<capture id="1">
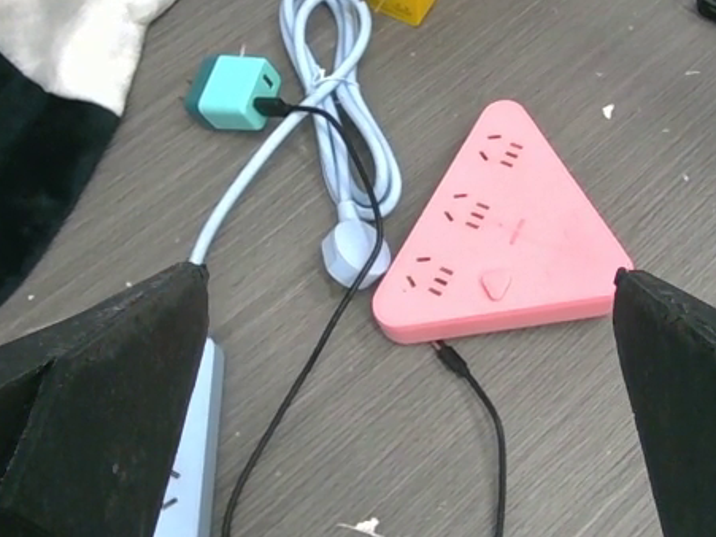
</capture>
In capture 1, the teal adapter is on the left.
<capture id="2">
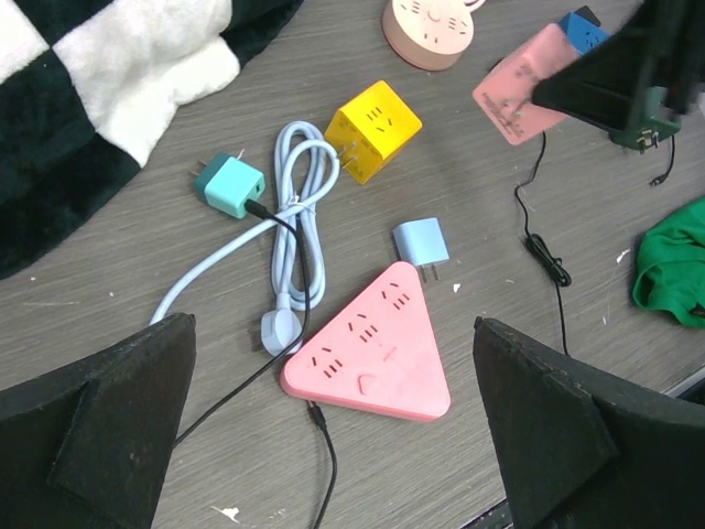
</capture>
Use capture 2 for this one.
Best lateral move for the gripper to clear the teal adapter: right.
